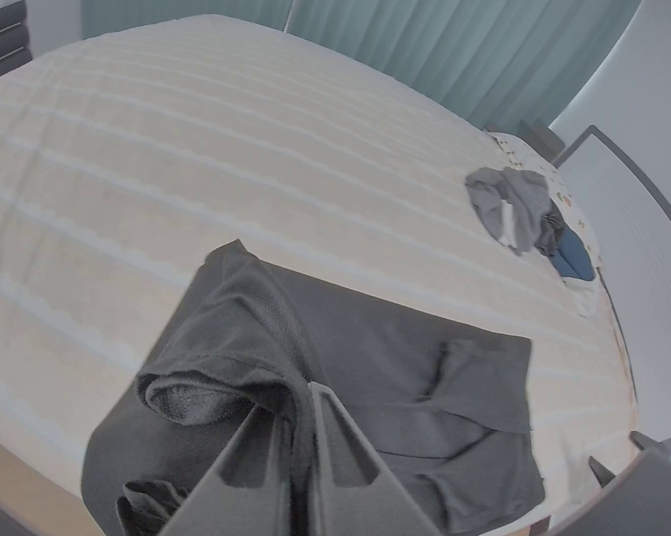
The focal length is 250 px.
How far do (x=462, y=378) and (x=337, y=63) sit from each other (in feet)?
3.351

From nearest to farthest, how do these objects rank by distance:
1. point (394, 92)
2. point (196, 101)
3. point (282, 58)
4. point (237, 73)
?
point (196, 101) < point (237, 73) < point (282, 58) < point (394, 92)

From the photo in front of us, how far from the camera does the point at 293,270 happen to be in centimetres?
24.3

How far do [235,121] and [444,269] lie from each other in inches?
14.71

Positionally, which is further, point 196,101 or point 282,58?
point 282,58

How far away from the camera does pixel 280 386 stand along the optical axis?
8.3 cm

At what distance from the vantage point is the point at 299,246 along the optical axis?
0.260 metres

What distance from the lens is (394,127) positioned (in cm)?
56.7

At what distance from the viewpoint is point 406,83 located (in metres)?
1.247

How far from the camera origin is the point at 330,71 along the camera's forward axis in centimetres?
67.1

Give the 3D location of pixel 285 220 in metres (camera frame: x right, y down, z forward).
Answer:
(-0.054, -0.051, 0.269)

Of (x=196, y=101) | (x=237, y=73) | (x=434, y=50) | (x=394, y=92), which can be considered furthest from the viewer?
(x=434, y=50)

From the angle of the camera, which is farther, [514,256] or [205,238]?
[514,256]

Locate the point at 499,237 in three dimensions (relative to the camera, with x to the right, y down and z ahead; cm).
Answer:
(33.2, -6.0, 47.2)

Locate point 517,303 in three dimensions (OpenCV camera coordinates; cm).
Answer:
(31.8, 6.3, 39.6)

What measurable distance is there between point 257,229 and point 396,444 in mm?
235

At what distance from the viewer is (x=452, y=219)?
43.2 centimetres

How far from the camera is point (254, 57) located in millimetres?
527

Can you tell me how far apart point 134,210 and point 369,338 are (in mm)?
257

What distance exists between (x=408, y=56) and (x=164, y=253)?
5.172 ft

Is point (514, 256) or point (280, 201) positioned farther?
point (514, 256)

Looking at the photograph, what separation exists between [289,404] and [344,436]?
22 millimetres

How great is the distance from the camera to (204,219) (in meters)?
0.227
